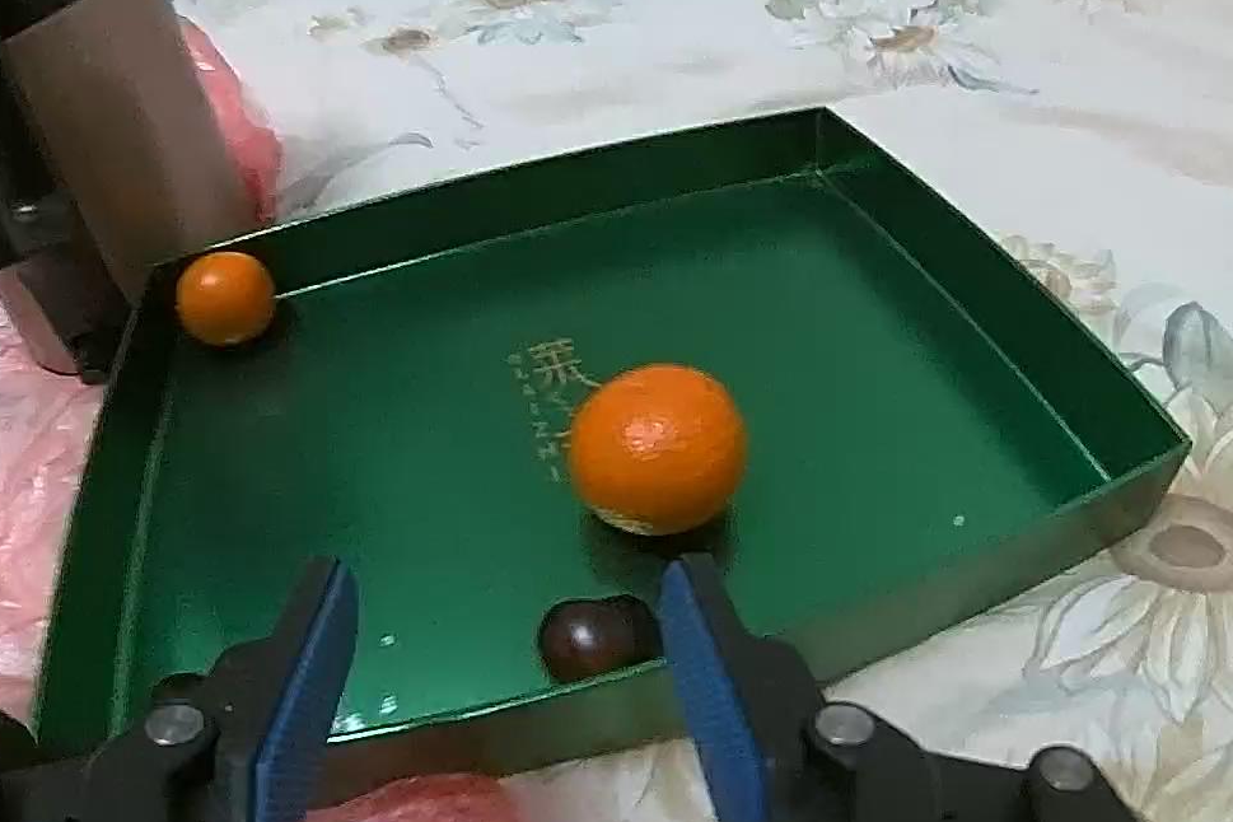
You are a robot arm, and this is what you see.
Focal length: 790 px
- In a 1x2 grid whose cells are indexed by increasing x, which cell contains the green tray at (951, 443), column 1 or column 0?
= column 1
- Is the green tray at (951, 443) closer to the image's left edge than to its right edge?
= no
